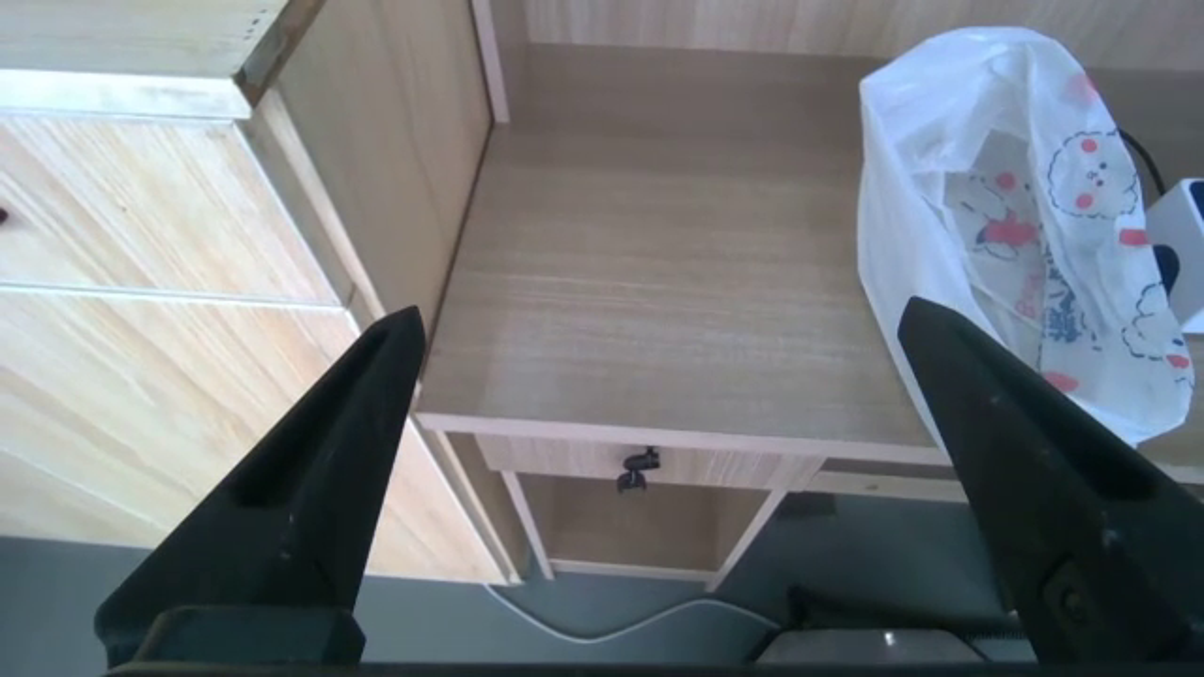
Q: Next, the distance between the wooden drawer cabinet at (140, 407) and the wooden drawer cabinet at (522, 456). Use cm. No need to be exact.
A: 30 cm
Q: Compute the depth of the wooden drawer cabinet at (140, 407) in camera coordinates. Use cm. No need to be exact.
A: 48 cm
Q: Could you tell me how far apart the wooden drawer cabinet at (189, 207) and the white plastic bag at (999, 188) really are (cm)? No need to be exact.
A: 60 cm
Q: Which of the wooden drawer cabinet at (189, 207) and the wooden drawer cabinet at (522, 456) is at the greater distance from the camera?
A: the wooden drawer cabinet at (522, 456)
